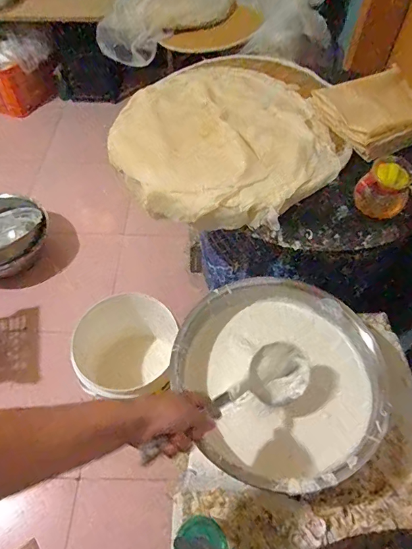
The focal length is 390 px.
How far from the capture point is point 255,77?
0.992 m

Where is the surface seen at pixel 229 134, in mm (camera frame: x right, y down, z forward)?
(51, -309, 859)

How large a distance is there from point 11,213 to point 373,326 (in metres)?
1.582

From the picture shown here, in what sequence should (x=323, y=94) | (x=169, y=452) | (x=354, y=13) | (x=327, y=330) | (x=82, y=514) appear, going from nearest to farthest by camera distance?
(x=169, y=452) → (x=327, y=330) → (x=323, y=94) → (x=82, y=514) → (x=354, y=13)

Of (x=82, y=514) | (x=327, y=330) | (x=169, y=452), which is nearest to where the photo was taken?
(x=169, y=452)

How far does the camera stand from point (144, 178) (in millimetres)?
869

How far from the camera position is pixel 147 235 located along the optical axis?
1819 millimetres

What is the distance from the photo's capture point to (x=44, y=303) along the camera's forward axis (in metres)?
1.710

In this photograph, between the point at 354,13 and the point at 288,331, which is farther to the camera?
the point at 354,13

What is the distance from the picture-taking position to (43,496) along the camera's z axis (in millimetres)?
1143

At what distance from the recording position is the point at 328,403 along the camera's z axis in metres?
0.726

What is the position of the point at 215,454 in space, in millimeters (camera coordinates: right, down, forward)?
(15, 295, 636)

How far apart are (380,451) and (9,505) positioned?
1.026 meters

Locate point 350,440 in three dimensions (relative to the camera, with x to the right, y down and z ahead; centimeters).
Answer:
(26.4, 30.2, 70.9)

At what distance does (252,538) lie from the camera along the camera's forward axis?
2.132ft

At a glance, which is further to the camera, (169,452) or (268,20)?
(268,20)

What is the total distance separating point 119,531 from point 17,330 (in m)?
0.816

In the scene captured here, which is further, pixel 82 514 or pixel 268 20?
pixel 268 20

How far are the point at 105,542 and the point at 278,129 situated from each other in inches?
49.08

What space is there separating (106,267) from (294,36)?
1329 mm

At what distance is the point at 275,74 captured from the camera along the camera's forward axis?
1.033 metres

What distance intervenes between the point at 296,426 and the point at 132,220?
1.339 meters

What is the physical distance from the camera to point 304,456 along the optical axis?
0.693 meters
